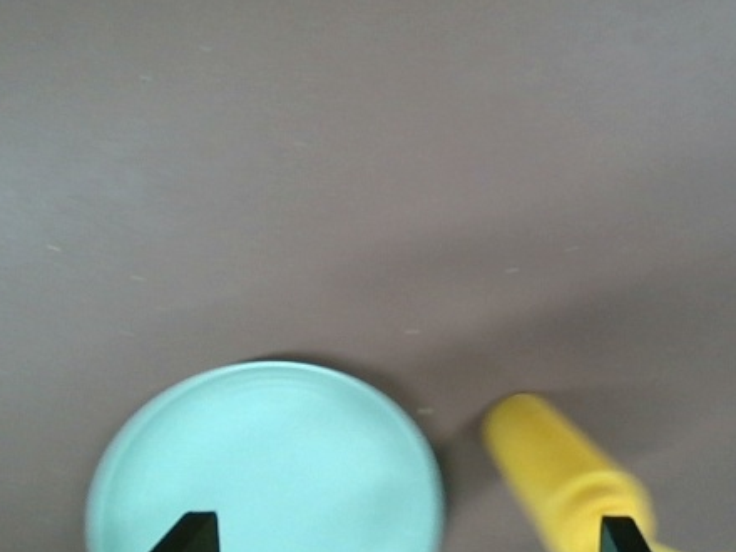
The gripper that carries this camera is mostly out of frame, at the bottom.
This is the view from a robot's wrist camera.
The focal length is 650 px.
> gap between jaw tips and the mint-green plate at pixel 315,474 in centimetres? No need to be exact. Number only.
26
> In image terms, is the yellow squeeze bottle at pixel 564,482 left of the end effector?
Nope
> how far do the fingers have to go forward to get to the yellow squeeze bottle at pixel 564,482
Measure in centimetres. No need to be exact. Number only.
13
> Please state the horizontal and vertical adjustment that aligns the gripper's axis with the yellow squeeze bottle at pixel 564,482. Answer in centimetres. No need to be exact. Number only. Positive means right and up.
(6, -4)
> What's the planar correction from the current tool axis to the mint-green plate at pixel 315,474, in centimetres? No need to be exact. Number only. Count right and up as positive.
(-8, -8)
